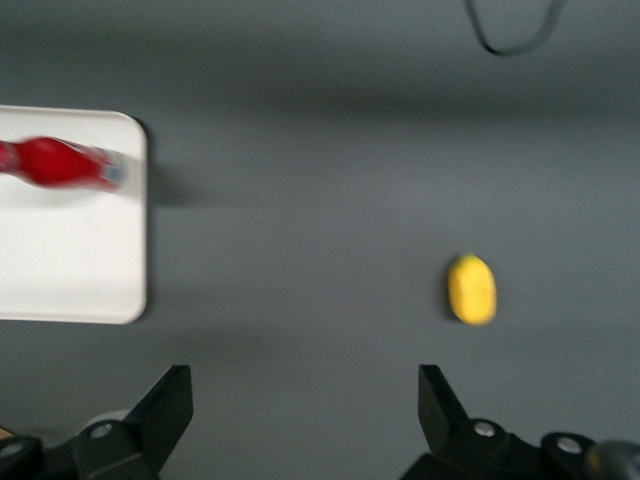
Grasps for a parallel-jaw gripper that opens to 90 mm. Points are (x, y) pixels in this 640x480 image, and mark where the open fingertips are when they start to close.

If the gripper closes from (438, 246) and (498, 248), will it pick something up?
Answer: No

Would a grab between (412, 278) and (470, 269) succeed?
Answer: No

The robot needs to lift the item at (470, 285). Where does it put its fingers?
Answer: [[436, 290], [496, 290]]

